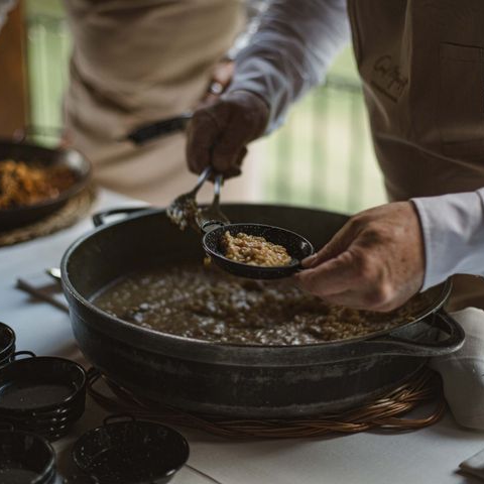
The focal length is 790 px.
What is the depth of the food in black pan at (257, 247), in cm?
124.1
